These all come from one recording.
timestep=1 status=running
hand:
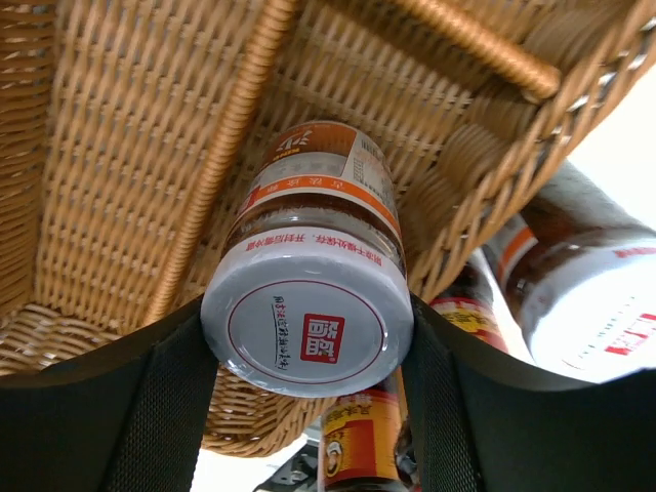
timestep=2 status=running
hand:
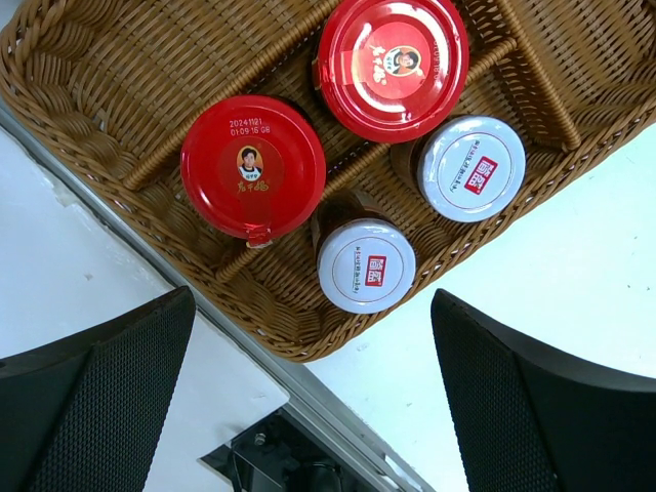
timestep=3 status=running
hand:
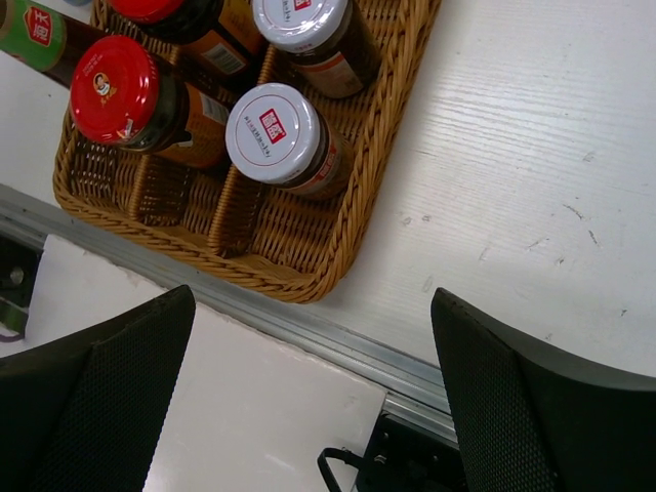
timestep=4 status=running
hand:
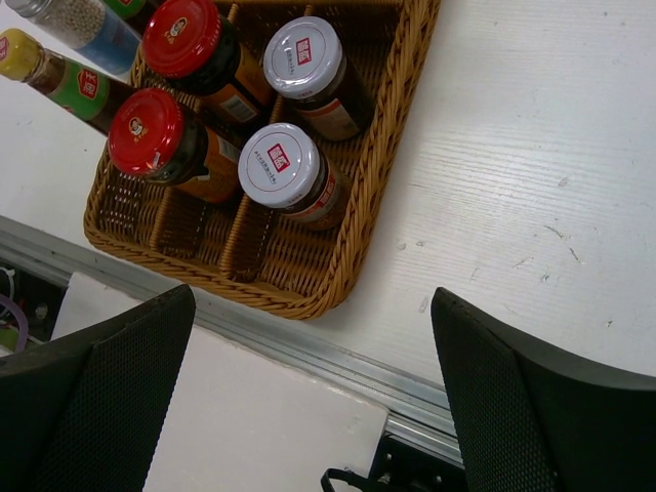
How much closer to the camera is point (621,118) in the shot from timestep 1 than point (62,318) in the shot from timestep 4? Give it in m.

0.293

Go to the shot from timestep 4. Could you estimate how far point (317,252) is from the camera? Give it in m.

0.369

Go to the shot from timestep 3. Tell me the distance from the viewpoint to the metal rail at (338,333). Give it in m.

0.339

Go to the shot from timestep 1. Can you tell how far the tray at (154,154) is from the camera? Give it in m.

0.196

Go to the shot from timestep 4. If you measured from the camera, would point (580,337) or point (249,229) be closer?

point (580,337)

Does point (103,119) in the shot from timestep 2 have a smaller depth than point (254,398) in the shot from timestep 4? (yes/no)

yes

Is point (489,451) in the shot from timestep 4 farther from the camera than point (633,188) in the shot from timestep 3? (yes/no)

no

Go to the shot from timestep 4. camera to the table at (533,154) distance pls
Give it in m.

0.321

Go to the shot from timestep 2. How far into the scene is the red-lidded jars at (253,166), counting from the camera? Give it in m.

0.180

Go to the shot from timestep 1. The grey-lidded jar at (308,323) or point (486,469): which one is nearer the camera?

point (486,469)

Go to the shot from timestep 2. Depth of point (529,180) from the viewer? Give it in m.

0.289

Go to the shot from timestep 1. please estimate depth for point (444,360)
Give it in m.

0.087

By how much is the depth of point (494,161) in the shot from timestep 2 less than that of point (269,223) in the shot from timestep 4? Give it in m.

0.154

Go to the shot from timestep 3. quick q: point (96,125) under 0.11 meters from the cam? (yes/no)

no

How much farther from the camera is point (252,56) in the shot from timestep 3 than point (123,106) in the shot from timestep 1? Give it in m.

0.124

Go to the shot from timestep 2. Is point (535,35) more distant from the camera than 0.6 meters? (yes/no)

no

